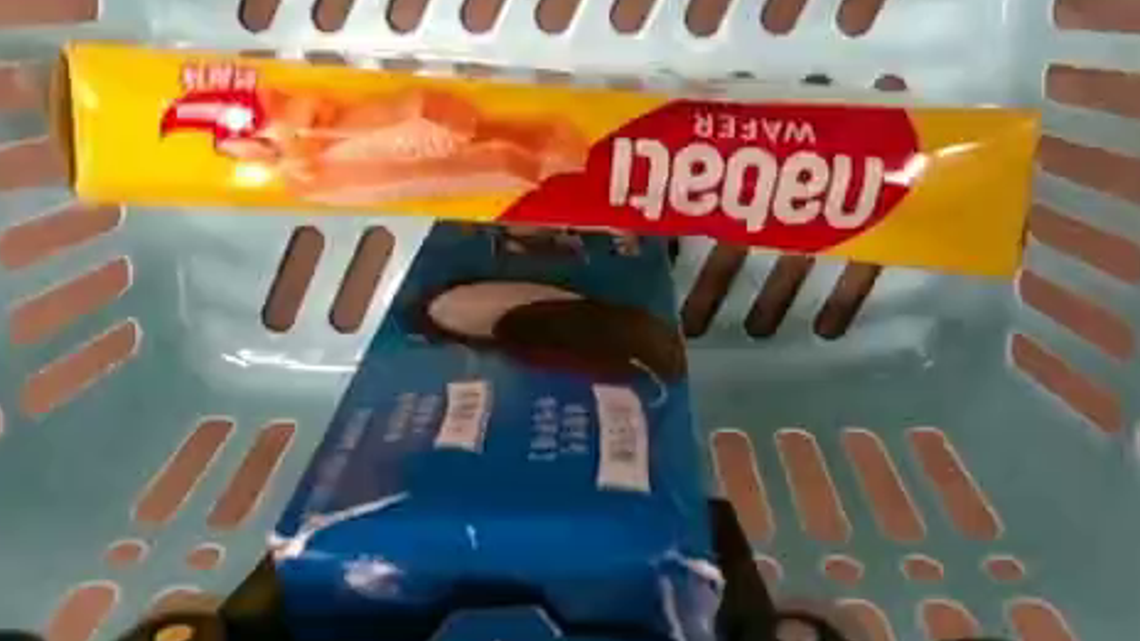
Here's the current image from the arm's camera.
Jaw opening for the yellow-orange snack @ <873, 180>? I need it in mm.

26 millimetres

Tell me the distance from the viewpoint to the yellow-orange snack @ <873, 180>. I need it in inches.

7.4 inches

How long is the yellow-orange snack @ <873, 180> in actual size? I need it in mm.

195 millimetres

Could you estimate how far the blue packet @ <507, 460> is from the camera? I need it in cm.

12.5 centimetres

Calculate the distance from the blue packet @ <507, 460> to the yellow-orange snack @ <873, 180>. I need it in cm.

10.1 centimetres

